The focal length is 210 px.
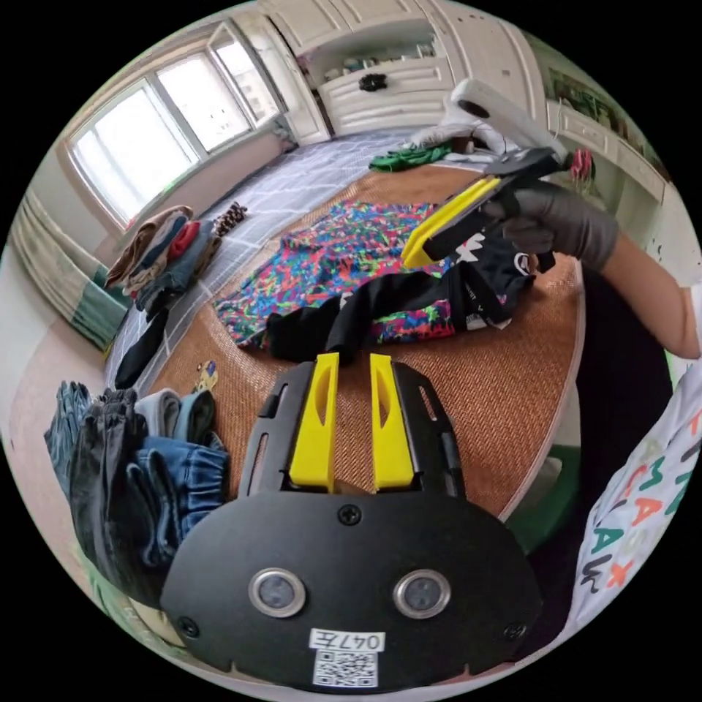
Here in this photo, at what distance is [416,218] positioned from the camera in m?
0.514

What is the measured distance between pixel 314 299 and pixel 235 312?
276mm

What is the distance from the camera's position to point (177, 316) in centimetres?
69.3

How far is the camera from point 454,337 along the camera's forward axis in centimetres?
31.6

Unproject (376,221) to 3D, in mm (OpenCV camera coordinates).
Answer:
(73, -427, 562)

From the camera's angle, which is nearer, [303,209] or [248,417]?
[248,417]

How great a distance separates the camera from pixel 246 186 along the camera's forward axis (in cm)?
173.1

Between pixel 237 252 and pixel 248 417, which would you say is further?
pixel 237 252

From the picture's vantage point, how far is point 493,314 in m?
0.286

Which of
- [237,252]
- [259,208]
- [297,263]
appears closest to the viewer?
[297,263]

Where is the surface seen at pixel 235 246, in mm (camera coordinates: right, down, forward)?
(-586, -553, 838)

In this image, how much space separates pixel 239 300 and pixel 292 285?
20.5 cm

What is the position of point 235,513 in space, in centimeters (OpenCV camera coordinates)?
(-3.4, 4.5, 4.4)

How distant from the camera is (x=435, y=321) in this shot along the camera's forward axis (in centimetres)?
31.6

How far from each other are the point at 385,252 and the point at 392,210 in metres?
0.255

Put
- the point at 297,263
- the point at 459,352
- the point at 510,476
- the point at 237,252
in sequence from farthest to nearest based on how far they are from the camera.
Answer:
the point at 237,252 → the point at 297,263 → the point at 459,352 → the point at 510,476

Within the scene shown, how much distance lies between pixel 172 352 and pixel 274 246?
0.553 metres

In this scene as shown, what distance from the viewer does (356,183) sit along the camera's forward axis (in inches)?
32.03

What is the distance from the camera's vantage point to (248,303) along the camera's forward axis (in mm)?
553

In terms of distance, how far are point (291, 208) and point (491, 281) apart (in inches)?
40.10

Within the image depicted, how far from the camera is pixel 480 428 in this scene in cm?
24.6

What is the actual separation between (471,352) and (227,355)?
0.537m
